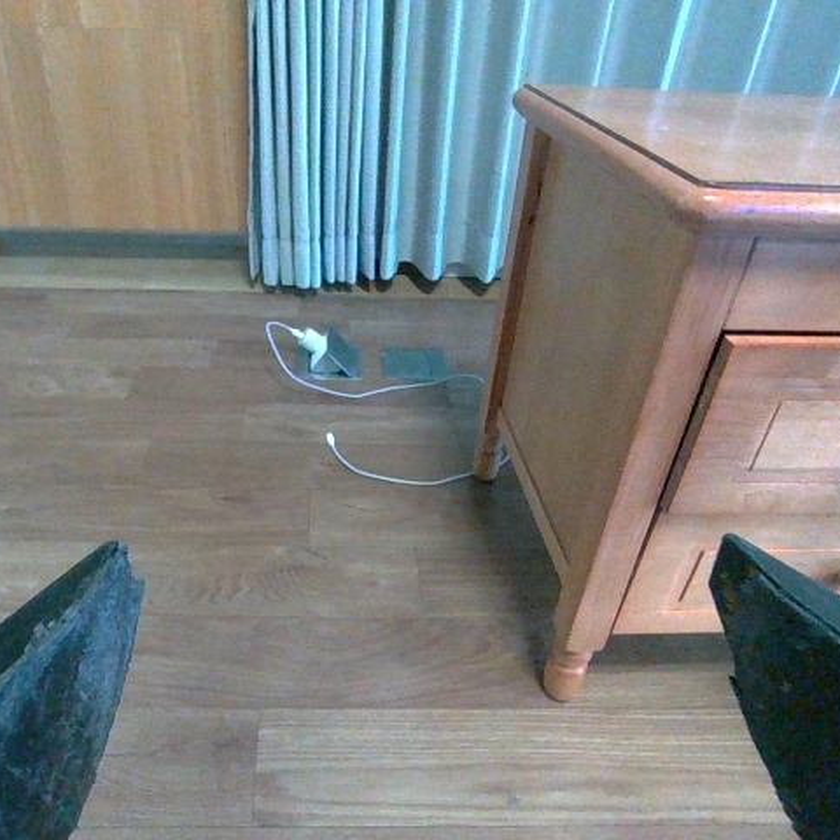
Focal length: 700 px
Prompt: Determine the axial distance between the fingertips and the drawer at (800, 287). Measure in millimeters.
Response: 339mm

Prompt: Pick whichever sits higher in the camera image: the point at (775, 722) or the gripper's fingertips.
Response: the gripper's fingertips

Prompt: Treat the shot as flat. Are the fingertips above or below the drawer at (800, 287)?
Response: below

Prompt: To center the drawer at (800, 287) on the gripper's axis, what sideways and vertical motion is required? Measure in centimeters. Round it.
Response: 27cm to the right / 7cm down

